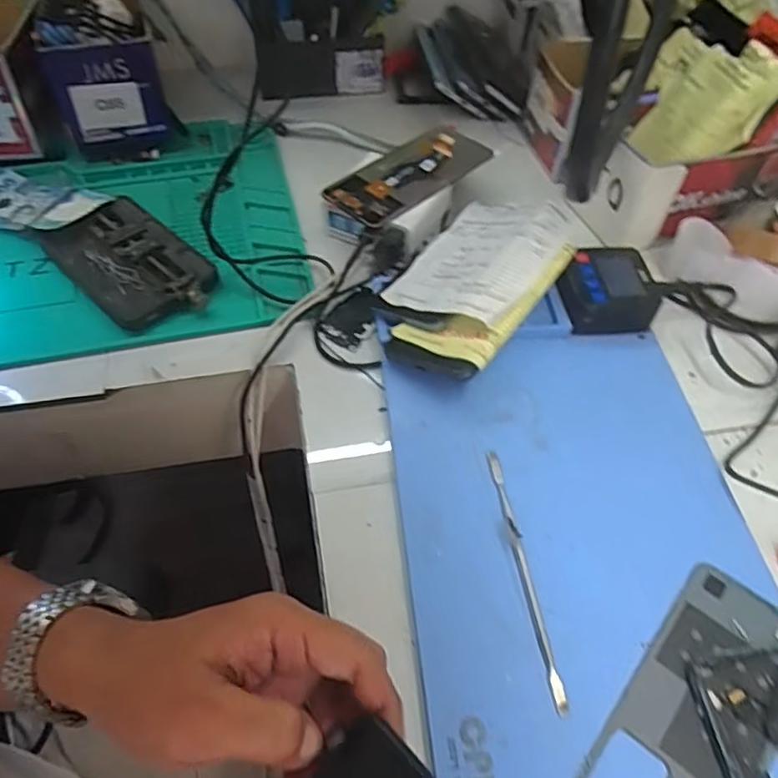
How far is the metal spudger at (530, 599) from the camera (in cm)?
37.3
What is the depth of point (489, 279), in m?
0.47
